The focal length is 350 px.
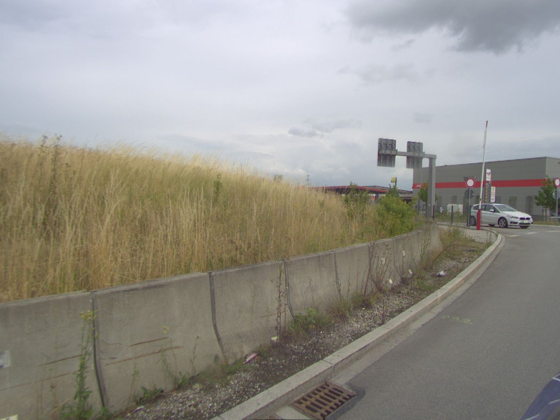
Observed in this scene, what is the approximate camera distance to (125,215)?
494 cm

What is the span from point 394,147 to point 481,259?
3239 centimetres

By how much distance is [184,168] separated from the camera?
8783 mm

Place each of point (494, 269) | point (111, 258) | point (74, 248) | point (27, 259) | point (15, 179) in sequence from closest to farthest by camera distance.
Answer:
1. point (27, 259)
2. point (74, 248)
3. point (111, 258)
4. point (15, 179)
5. point (494, 269)

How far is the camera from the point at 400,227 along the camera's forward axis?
8.86m

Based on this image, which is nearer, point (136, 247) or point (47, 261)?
point (47, 261)

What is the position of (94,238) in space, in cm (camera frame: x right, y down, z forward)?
(-218, 33, 412)

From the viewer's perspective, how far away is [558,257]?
347 inches

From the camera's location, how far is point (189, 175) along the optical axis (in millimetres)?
9246

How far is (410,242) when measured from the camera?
6.88 m

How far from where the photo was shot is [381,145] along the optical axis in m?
38.1

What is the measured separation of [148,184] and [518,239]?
13.3 m

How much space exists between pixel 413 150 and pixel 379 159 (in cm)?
430

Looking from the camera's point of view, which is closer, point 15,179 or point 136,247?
point 136,247

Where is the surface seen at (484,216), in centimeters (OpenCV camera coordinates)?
(1402, 44, 2362)

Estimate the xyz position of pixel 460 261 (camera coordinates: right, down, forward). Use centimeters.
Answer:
(422, 116, 810)

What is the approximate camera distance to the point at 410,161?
39518 millimetres

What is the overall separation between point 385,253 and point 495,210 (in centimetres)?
2106

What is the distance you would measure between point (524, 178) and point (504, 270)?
2161 inches

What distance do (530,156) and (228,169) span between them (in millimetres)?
56177

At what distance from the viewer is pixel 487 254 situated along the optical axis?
355 inches

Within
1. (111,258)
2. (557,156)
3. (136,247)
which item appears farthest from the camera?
(557,156)

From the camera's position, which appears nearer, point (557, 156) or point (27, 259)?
point (27, 259)
